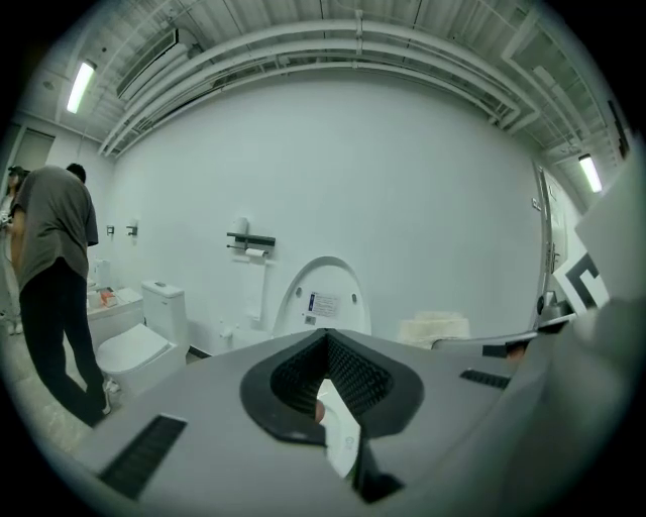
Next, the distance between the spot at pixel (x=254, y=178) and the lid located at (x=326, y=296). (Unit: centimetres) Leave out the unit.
87.5
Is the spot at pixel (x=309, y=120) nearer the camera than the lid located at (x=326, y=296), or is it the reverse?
lid located at (x=326, y=296)
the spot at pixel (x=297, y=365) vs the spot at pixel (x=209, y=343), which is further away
spot at pixel (x=209, y=343)
